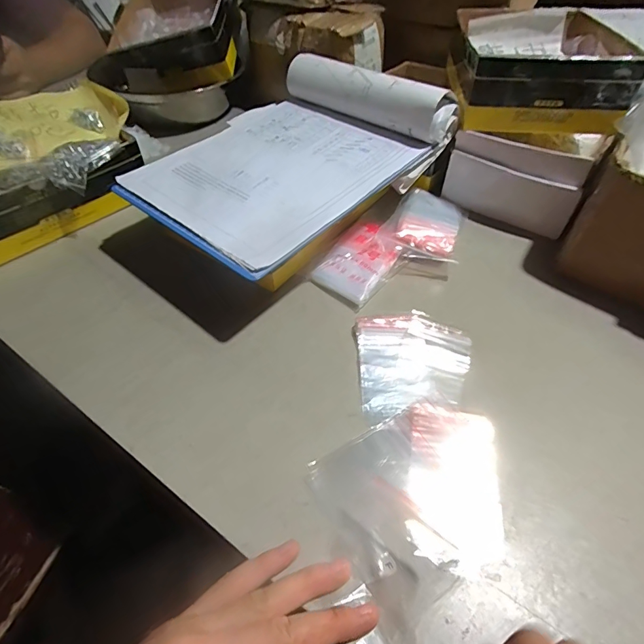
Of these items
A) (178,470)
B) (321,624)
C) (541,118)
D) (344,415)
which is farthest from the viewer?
(541,118)

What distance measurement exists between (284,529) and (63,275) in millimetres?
371

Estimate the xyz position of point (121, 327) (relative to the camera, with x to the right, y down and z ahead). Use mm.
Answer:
(-197, 5, 396)

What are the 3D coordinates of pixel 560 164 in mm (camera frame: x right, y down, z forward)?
(265, -175, 448)

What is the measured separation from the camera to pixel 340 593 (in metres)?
0.248

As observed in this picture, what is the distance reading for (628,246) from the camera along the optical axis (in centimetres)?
38.4

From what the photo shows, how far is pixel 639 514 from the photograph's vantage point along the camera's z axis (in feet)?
0.945

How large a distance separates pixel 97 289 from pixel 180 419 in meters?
0.197

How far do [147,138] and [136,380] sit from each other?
46.9 cm

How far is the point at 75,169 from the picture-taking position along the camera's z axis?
0.452 m

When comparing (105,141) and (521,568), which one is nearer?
(521,568)

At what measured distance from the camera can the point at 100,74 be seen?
66.4cm

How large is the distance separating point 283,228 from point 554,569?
32.5 centimetres

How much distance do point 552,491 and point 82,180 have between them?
53.5cm

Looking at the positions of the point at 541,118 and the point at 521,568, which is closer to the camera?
the point at 521,568

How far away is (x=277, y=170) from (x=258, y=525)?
0.345 meters

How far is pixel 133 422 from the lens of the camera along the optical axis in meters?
0.326

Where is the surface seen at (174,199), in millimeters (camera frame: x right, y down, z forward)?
(-150, -125, 409)

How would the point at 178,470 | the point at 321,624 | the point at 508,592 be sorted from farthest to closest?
the point at 178,470
the point at 508,592
the point at 321,624

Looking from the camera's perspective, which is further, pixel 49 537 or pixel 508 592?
pixel 49 537

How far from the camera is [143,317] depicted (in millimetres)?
406

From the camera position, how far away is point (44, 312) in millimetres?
410

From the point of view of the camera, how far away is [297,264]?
1.448 feet
